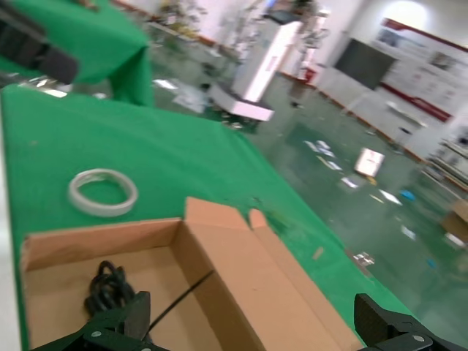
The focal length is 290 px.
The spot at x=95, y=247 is twenty millimetres above the work surface.
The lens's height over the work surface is three hundred five millimetres.
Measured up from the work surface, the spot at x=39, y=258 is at twenty millimetres.
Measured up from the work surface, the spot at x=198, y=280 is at eighteen millimetres.
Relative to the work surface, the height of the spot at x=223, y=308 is thirty-one millimetres.
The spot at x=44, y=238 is forty-seven millimetres above the work surface.
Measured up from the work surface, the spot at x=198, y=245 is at forty-seven millimetres.
